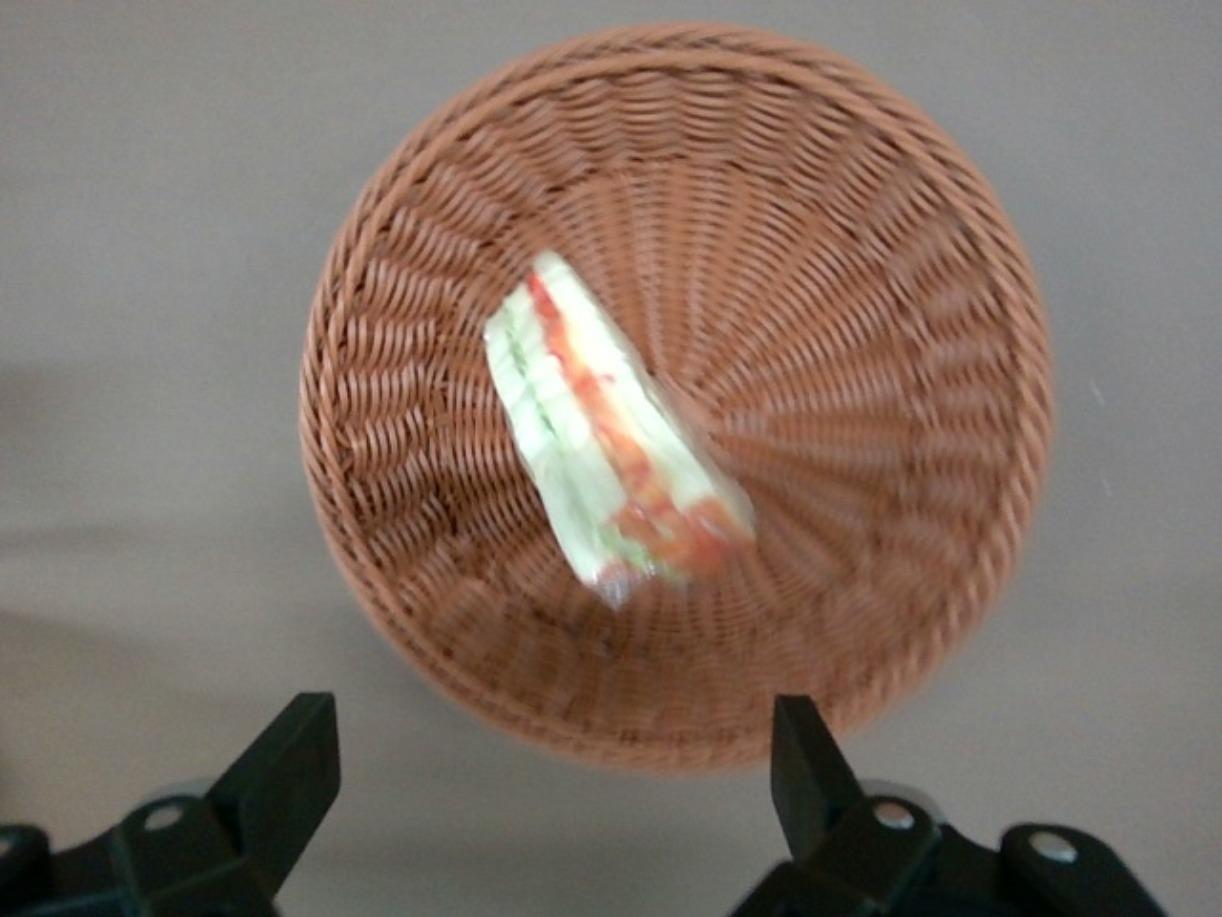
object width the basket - 0.29 m
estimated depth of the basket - 0.30 m
